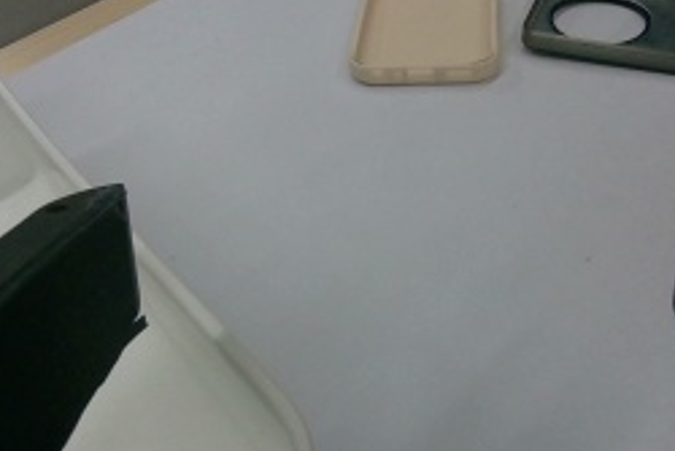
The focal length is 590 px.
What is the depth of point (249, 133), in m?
0.310
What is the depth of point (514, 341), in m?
0.204
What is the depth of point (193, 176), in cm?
29.1
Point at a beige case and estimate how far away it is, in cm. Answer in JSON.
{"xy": [427, 22], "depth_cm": 36.4}
